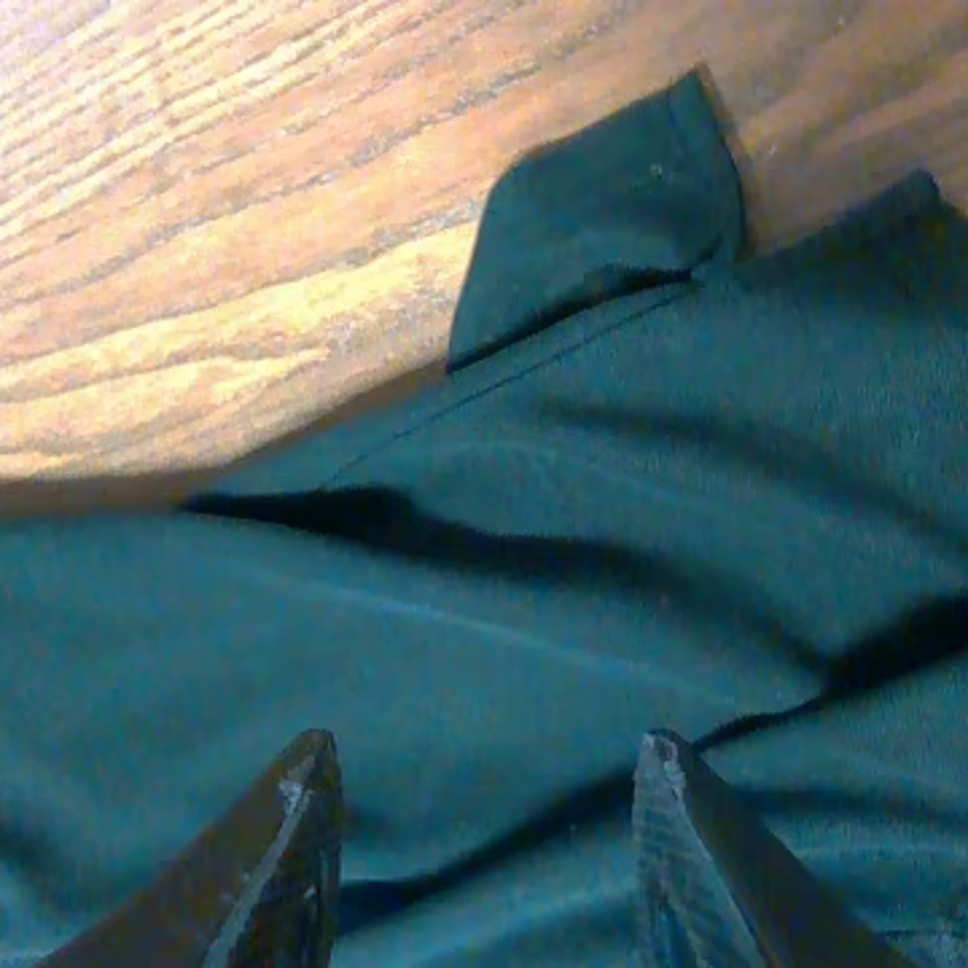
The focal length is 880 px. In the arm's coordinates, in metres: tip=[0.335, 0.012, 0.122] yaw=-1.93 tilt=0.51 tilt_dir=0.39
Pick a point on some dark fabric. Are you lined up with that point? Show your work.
Dark fabric: pixel (751, 520)
Where the gripper would land: (677, 592)
Gap right in the picture ≈ 0.016 m
Gap up in the picture ≈ 0.019 m
Picture right, in the arm's axes = (cos(yaw), sin(yaw)) = (cos(-1.93), sin(-1.93)) = (-0.352, -0.936)
Picture up, in the arm's axes = (-sin(yaw), cos(yaw)) = (0.936, -0.352)
Move = gap right · picture right + gap up · picture up = 0.016 · (-0.352, -0.936) + 0.019 · (0.936, -0.352) = (0.012, -0.022) m
Goal = tip + move = (0.335, 0.012) + (0.012, -0.022) = (0.347, -0.010) m
Distance to move = √(0.012² + (-0.022)²) = 0.025 m
Lined up (within 0.02 m)? 0.025 ≥ 0.02, so no
